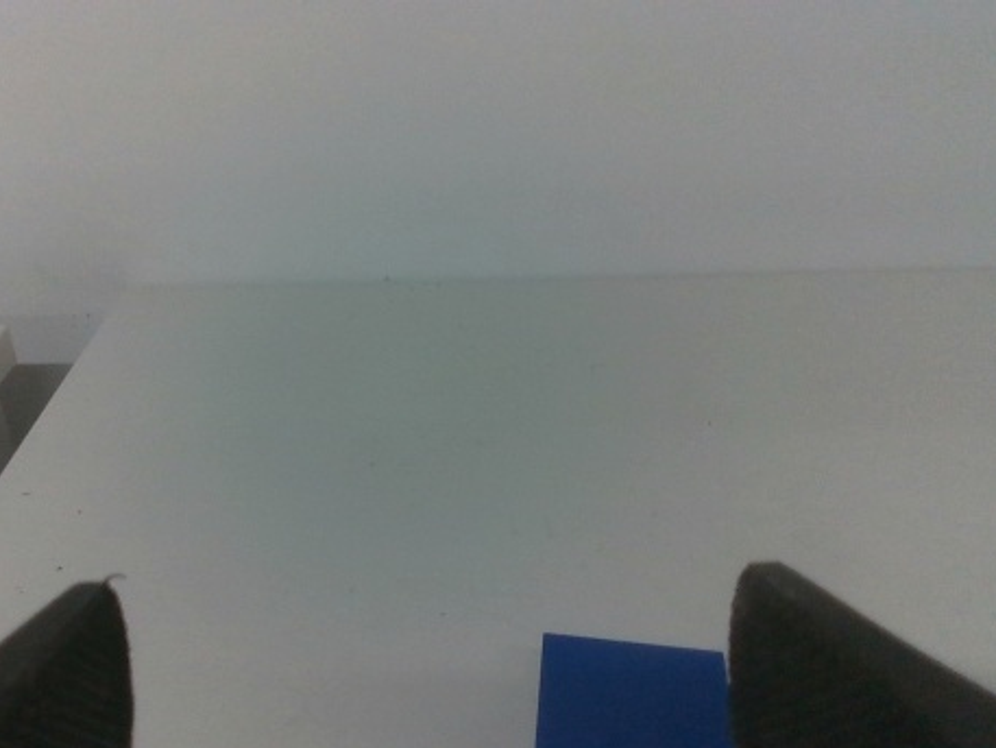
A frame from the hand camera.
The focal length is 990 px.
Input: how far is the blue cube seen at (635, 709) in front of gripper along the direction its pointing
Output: About 11.8 centimetres.
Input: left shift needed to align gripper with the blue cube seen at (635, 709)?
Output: No.
